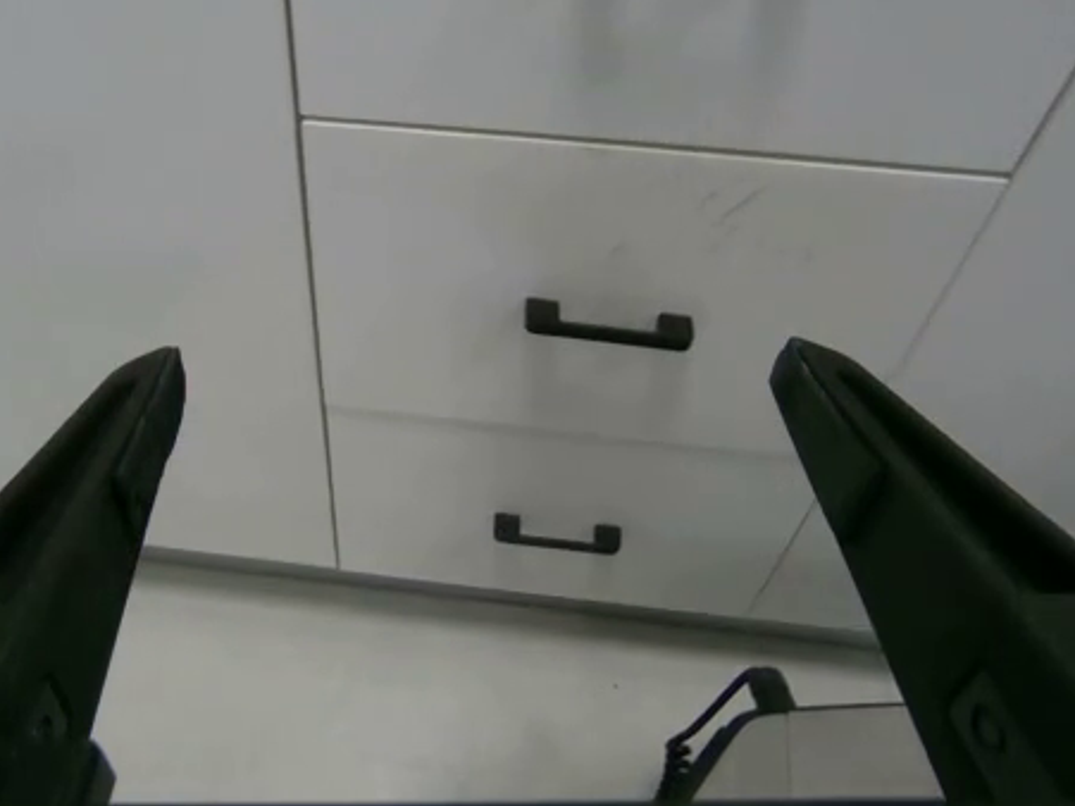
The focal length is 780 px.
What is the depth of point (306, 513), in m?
0.631
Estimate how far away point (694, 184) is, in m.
0.412
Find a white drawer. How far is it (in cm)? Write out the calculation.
Location: (868, 70)
Opposite edges: (299, 73), (1066, 73)
Size in pixels = 1066 - 299 = 767 px
True size ≈ 36.5 cm
Depth = focal length * true size / size in pixels = 780 * 36.5 / 767 = 37.1 cm
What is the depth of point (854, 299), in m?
0.451
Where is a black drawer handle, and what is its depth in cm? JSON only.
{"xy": [673, 335], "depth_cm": 46.1}
